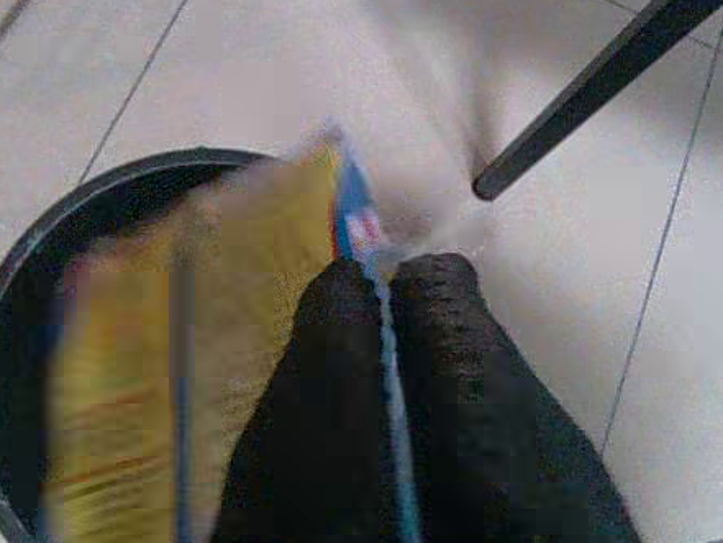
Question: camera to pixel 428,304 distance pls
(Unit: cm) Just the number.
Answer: 7.9

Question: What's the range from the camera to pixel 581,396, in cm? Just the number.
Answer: 63.9

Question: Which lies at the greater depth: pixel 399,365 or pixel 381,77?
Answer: pixel 381,77

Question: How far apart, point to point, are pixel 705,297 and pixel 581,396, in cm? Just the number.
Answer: 17.1

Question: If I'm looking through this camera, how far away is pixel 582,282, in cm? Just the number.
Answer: 65.8

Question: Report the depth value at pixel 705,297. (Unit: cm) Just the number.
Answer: 68.2

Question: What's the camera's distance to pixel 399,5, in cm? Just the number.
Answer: 67.7

